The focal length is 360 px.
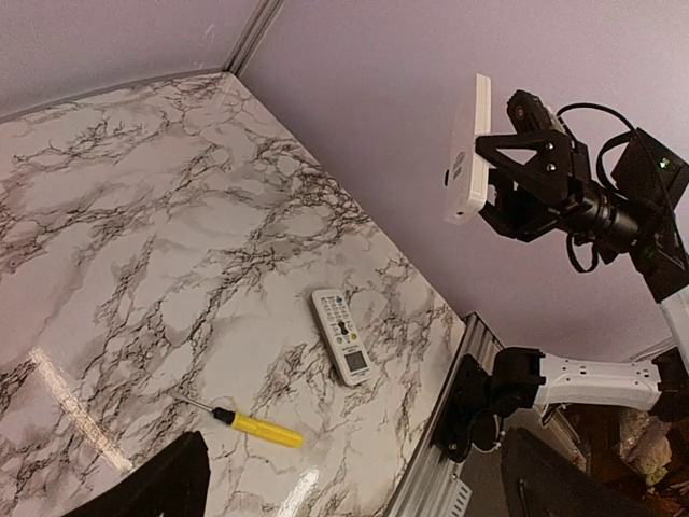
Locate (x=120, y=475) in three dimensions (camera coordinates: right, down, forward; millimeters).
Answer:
(-206, 186, 242)

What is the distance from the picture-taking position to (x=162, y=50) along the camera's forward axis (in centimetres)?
49.2

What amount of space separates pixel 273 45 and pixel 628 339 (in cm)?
91.9

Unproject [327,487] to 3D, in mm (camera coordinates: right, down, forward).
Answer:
(-26, 247, 355)

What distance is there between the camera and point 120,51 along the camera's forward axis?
0.421m

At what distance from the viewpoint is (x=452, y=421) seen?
505 mm

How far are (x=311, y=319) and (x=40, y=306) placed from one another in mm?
327

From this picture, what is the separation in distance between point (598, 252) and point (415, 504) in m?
0.375

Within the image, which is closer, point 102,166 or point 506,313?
point 102,166

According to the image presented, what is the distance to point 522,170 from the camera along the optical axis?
0.251 metres

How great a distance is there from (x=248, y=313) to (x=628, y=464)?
2069mm

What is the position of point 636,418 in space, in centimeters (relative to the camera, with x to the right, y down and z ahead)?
(145.6, 77.7, 134.9)

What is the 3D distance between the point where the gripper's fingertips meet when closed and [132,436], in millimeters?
287

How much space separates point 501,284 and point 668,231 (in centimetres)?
40.3

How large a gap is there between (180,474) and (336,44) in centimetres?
67.7

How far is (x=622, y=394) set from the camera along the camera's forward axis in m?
0.390

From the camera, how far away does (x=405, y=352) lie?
0.540 metres

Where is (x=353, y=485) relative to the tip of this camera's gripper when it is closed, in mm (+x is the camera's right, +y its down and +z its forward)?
(2, 203, 281)

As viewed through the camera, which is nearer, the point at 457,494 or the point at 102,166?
the point at 102,166

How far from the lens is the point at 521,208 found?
315mm

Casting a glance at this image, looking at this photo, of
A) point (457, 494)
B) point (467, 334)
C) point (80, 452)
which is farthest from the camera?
point (467, 334)

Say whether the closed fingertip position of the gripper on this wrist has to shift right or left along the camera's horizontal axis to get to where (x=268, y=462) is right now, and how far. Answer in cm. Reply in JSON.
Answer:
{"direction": "left", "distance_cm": 8.7}

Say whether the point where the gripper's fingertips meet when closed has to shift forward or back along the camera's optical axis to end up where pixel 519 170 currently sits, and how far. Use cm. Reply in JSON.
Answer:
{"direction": "forward", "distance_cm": 15.9}

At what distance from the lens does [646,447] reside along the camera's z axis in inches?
50.47

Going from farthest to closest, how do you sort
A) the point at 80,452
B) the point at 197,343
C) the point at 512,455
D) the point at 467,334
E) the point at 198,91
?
the point at 467,334
the point at 198,91
the point at 197,343
the point at 80,452
the point at 512,455

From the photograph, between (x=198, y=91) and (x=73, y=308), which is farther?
(x=198, y=91)

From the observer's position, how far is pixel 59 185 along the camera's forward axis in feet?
1.088
